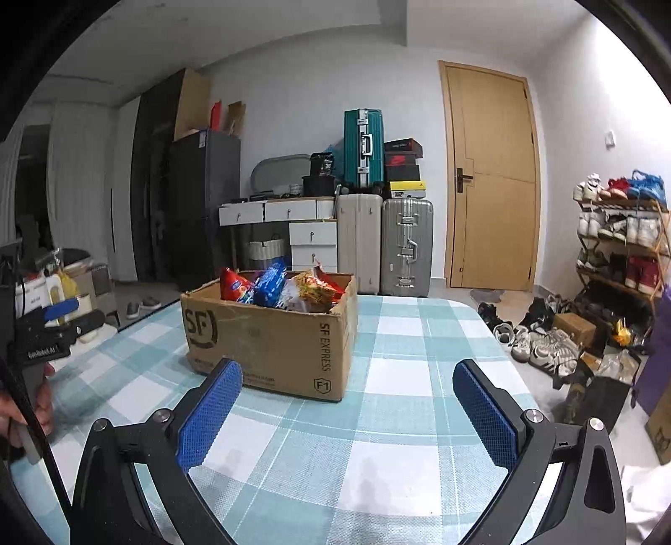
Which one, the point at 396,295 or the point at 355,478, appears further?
the point at 396,295

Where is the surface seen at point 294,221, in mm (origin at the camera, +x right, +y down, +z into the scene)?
(-386, -494, 1785)

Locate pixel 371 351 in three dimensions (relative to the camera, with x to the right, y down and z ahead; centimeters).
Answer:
(3.4, 8.8, 36.5)

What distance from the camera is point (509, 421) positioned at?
0.202 ft

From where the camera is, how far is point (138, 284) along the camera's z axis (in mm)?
2253

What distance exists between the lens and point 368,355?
351 mm

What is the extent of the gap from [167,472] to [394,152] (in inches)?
78.93

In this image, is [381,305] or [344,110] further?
[344,110]

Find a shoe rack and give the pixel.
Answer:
(620, 251)

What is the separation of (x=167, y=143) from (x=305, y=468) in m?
2.883

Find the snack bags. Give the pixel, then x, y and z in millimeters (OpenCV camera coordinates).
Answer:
(289, 286), at (-64, -4, 279)

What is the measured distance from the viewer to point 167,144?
1.785 metres

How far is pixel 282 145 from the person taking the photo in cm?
205.7

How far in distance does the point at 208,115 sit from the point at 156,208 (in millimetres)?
1156

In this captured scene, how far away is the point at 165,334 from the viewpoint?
0.386 metres

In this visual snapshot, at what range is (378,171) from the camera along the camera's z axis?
5.390ft

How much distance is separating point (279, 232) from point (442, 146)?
1640 mm

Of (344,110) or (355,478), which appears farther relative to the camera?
(344,110)

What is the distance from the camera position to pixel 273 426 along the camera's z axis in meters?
0.219
